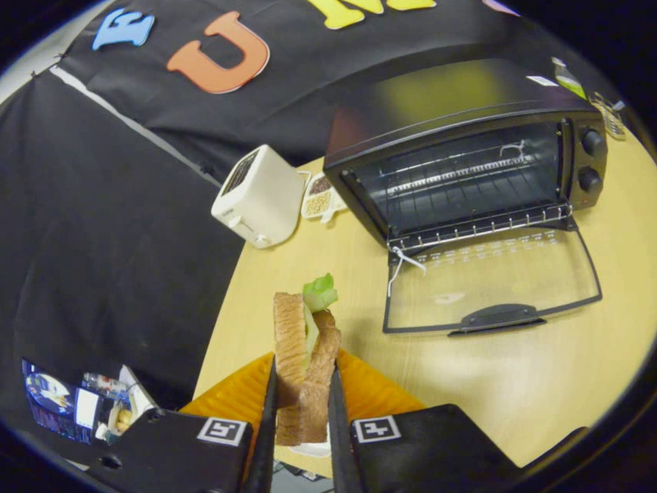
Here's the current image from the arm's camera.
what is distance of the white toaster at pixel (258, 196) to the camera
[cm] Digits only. 46.3
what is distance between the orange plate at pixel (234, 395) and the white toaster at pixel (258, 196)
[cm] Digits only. 42.8
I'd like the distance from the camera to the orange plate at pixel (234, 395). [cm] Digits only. 8.7
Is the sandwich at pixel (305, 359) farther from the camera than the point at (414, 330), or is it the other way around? point at (414, 330)
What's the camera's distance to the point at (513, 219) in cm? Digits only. 29.3
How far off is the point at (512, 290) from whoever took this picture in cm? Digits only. 25.0
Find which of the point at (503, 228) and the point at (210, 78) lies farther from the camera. point at (210, 78)
